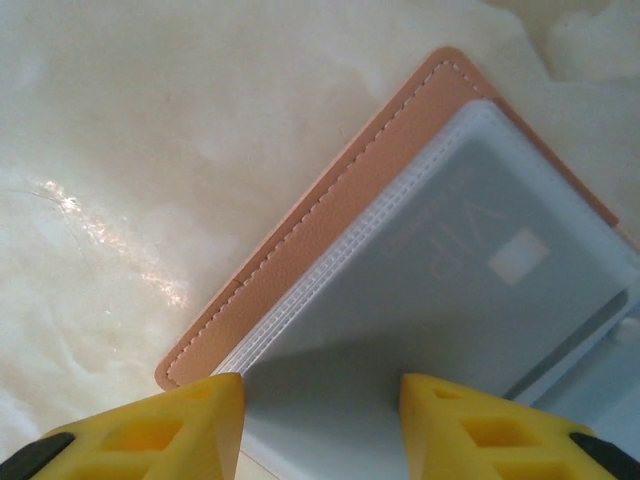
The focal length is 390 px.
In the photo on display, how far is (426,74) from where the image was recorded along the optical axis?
88 mm

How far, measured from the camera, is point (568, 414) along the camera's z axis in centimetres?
9.7

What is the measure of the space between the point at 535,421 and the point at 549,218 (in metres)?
0.041

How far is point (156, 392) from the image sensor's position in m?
0.103

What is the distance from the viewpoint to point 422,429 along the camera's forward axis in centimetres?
7.6

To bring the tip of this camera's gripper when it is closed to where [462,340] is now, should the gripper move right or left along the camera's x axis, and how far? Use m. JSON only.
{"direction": "right", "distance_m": 0.032}

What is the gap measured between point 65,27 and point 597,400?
0.151m

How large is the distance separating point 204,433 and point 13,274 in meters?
0.068

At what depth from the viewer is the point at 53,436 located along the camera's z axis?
2.46 inches

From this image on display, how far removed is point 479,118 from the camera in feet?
0.268

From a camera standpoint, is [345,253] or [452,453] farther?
[345,253]

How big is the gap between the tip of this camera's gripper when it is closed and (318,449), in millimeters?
15

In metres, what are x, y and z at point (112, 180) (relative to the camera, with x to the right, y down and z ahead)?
(-0.049, -0.015, 0.091)

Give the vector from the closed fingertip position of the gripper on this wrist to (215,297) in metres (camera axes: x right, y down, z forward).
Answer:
(-0.026, -0.022, 0.004)

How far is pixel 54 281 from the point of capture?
0.315 ft

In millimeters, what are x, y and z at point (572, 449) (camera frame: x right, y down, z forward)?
(38, 31, 59)

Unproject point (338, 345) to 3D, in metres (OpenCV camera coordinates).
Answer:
(0.004, 0.023, 0.090)

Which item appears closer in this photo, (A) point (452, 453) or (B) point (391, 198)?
(A) point (452, 453)

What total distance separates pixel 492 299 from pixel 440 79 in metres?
0.050

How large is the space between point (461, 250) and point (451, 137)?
0.024 m

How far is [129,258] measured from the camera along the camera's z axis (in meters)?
0.095

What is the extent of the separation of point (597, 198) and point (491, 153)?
0.117 feet

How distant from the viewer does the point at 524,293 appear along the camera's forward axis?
0.283 ft

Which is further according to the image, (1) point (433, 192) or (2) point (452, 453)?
(1) point (433, 192)

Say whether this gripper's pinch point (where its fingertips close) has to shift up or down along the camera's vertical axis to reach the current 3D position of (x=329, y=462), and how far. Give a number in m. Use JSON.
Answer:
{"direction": "down", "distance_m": 0.019}
